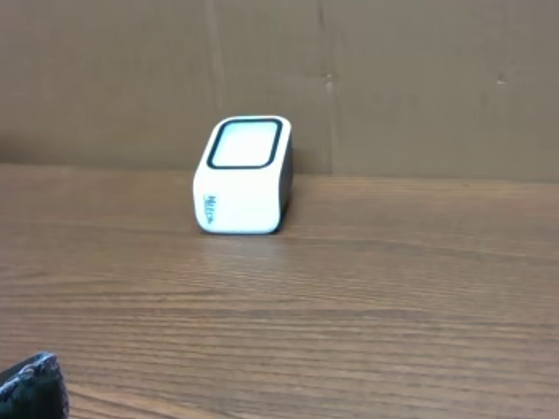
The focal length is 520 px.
Estimate how far from the lens the surface at (522, 310) is. -> It's roughly 38.5 cm from the lens.
From where this photo was taken, how far away is the white scanner? -> The white scanner sits about 51.7 cm away.
Tell me the distance from the viewpoint to the surface at (277, 157). -> That's 53.0 cm.
